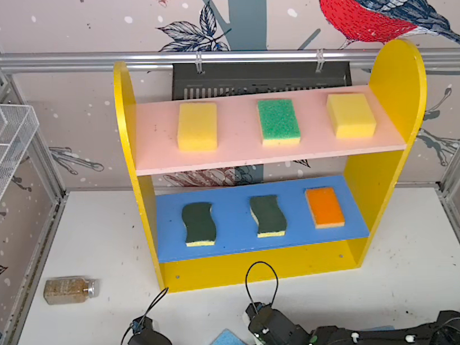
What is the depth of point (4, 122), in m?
0.945
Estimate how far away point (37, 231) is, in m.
1.186
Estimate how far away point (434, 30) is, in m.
0.926
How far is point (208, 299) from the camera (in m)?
0.997
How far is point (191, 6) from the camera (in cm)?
89.3
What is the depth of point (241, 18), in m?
0.915
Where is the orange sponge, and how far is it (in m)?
(326, 212), 0.967 m
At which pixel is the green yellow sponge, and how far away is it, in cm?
(279, 127), 73.9 cm
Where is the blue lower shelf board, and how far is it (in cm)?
(231, 212), 97.9 cm
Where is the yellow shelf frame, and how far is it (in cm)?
(406, 89), 68.5 cm
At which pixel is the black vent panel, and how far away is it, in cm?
(190, 81), 95.6 cm
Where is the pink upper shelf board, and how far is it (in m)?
(238, 132), 0.758 m
